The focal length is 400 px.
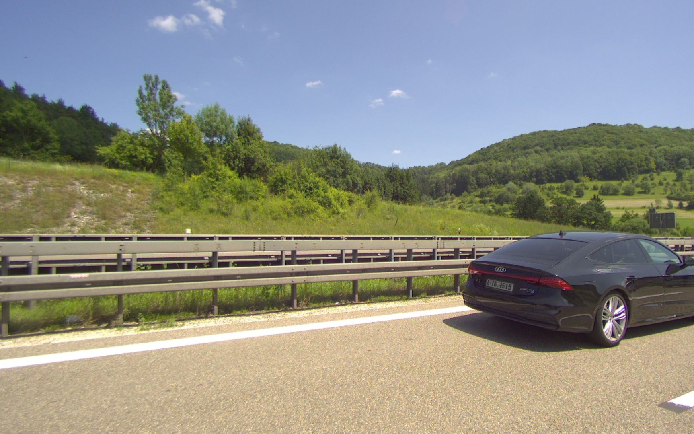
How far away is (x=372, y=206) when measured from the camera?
38274mm

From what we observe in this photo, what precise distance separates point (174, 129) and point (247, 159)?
15691 mm

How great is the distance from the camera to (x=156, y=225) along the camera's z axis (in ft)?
87.2

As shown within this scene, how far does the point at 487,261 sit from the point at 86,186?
107 ft

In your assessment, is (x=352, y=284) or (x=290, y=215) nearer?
(x=352, y=284)

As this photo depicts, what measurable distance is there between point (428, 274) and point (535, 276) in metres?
5.10

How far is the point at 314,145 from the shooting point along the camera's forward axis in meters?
68.3

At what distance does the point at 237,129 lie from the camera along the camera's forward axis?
51.9 m

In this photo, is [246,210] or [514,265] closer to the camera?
[514,265]

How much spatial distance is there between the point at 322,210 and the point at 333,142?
32.5m

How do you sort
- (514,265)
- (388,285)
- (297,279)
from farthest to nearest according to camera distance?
1. (388,285)
2. (297,279)
3. (514,265)

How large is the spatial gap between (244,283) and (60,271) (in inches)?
118

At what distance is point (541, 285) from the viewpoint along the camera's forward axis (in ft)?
14.5

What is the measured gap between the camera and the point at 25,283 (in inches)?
208

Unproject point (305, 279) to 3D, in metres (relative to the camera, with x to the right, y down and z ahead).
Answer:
(-0.72, 1.06, 6.95)

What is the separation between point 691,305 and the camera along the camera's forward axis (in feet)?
19.6

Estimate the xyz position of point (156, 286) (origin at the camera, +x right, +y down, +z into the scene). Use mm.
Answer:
(-2750, 973, 5864)

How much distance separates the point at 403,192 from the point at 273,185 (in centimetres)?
4296

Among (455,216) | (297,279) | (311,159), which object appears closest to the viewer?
(297,279)

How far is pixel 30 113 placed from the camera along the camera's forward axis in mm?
65912

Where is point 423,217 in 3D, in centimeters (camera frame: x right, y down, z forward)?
(752, 3, 3860)

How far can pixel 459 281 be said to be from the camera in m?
5.17

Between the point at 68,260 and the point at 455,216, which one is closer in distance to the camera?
the point at 68,260
